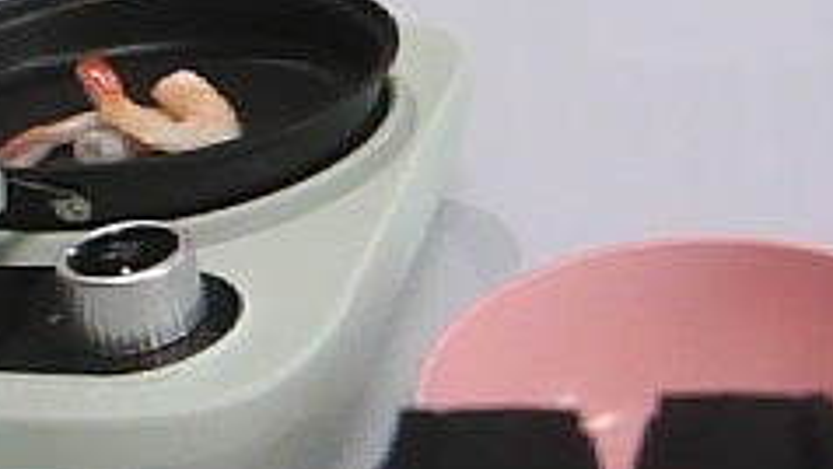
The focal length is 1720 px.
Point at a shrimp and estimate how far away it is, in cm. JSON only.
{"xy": [194, 117], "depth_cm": 51.3}
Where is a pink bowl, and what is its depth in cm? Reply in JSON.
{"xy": [607, 330], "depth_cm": 45.0}
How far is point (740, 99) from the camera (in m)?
0.686
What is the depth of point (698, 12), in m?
0.781
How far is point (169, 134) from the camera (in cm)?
50.3
